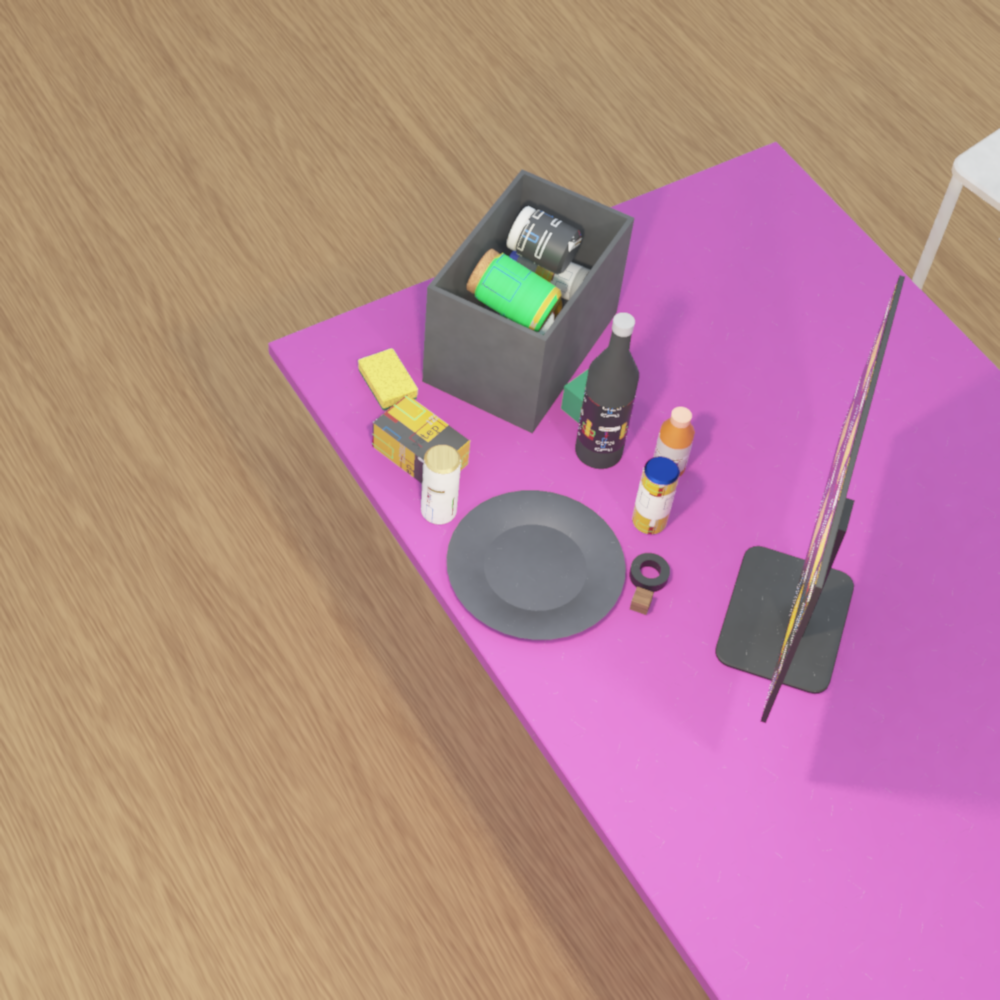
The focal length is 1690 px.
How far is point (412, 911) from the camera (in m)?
3.049
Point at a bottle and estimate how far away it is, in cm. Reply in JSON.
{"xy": [676, 438], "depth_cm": 253.8}
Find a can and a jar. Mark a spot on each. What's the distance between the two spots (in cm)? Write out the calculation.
Can: at (655, 495), depth ≈ 246.4 cm
Jar: at (544, 240), depth ≈ 261.2 cm
Difference across the image ≈ 42.5 cm
Depth difference = 261.2 - 246.4 = 14.8 cm
Straight-line distance = √(difference across the image² + depth difference²) = √(42.5² + 14.8²) = 45.0 cm
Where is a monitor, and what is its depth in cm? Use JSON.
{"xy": [780, 572], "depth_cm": 251.3}
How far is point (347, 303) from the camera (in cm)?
389.6
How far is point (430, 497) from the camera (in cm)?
247.9
